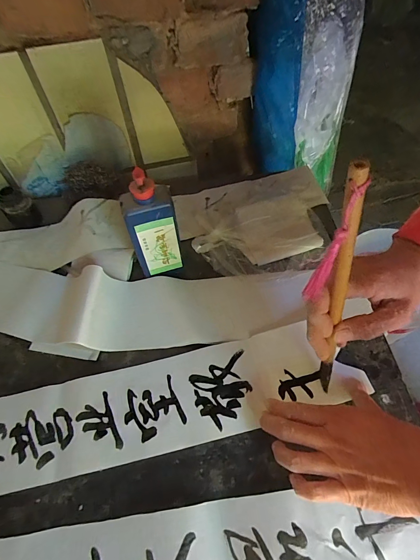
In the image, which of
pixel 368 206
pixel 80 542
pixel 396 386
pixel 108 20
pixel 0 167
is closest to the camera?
pixel 80 542

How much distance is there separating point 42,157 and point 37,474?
46.4cm

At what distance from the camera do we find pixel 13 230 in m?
0.49

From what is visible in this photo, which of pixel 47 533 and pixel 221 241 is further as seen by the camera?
pixel 221 241

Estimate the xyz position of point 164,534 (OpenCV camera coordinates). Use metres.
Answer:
(-0.041, 0.225, 0.279)

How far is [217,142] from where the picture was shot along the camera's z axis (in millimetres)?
611

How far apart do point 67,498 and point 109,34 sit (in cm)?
56.7

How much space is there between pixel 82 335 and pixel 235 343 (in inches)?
7.00

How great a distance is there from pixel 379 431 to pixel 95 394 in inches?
11.13

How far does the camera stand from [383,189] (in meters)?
1.23

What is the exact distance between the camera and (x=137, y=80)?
0.47m

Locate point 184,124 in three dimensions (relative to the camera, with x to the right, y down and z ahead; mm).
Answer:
(-45, -275, 559)

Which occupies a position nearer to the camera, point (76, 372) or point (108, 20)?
point (76, 372)

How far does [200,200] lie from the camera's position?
52.6 cm

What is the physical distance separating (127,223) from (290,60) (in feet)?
1.21

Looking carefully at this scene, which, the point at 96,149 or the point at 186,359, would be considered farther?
the point at 96,149

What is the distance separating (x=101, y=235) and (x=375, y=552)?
1.506 ft

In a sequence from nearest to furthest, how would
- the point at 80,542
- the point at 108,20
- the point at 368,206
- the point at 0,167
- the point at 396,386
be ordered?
the point at 80,542 → the point at 396,386 → the point at 108,20 → the point at 0,167 → the point at 368,206

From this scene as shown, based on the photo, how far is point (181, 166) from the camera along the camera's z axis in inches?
24.00

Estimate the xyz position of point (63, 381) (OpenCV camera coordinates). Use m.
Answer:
(-0.169, 0.117, 0.363)

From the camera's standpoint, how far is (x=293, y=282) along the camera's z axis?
42.6 centimetres

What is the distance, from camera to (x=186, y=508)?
11.38 inches

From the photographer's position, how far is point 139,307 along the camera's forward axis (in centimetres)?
39.7
